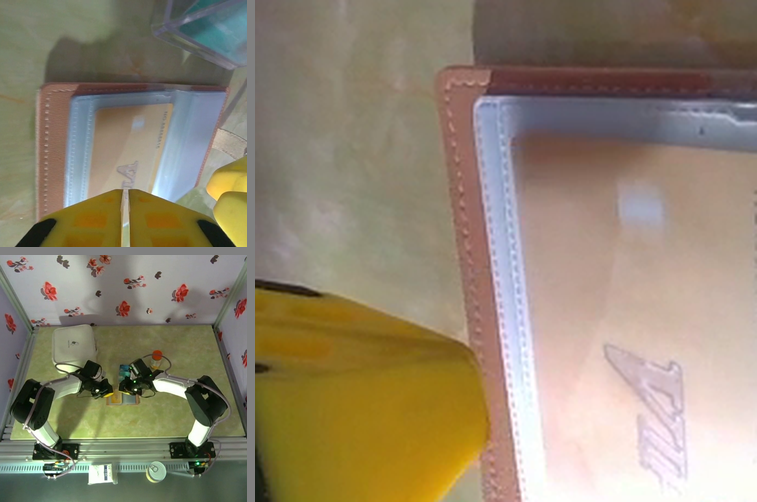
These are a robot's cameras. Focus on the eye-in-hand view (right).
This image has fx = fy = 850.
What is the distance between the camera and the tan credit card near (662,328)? ~131 mm.
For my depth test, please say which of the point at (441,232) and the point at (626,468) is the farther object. The point at (441,232).
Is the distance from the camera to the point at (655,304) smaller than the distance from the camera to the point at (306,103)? Yes.
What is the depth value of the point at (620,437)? ~146 mm.
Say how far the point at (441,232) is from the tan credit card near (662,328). ~66 mm.
